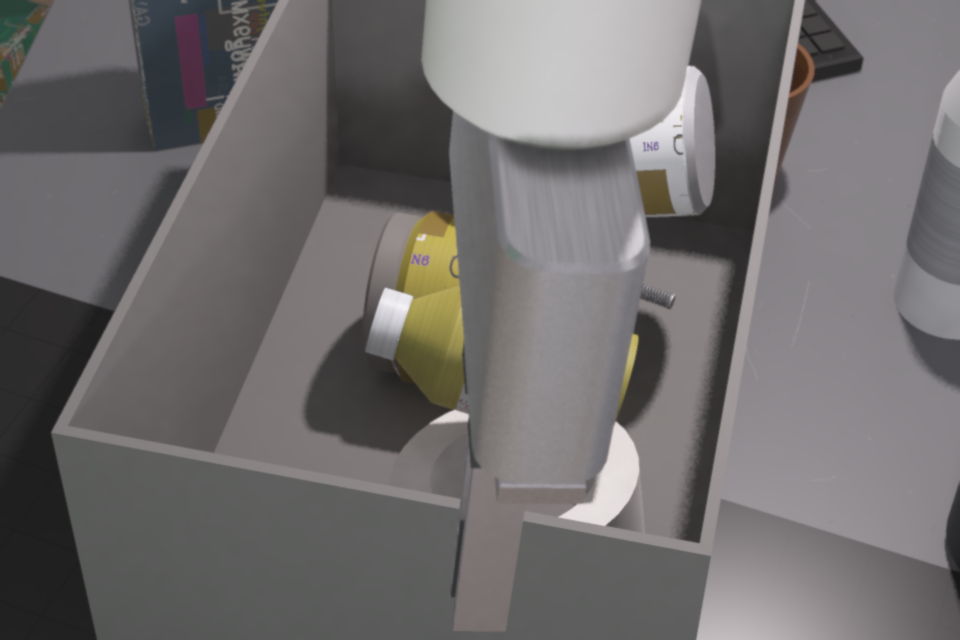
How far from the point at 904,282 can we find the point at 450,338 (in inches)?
12.92

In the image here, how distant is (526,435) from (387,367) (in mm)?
579

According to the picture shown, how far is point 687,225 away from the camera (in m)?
1.055

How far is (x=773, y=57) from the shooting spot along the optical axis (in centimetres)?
96.7

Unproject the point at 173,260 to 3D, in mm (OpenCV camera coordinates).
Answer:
(-137, -26, 809)

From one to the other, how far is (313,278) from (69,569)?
228 millimetres

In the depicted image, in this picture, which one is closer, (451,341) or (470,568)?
(470,568)

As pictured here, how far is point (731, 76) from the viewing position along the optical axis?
3.221ft

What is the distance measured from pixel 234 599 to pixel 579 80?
1.553 ft

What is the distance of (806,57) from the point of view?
1.041 metres

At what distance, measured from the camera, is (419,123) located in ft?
3.455

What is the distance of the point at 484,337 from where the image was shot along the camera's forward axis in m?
0.351

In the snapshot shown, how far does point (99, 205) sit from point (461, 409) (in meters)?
0.354

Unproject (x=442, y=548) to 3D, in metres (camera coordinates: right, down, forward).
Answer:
(-0.015, 0.089, 0.707)

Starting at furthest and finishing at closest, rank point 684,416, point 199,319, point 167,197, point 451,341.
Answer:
point 167,197 → point 684,416 → point 199,319 → point 451,341

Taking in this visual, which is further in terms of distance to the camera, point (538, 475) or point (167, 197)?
point (167, 197)

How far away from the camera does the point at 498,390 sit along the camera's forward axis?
0.350 metres

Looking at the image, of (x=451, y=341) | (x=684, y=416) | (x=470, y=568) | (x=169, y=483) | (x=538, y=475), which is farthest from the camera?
(x=684, y=416)

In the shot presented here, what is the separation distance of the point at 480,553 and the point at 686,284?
1.898ft

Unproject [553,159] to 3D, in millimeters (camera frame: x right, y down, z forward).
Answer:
(14, -31, 347)

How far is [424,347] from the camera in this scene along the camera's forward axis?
79.2cm

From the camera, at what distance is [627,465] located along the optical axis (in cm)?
81.3

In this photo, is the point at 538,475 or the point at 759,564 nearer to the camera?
the point at 538,475
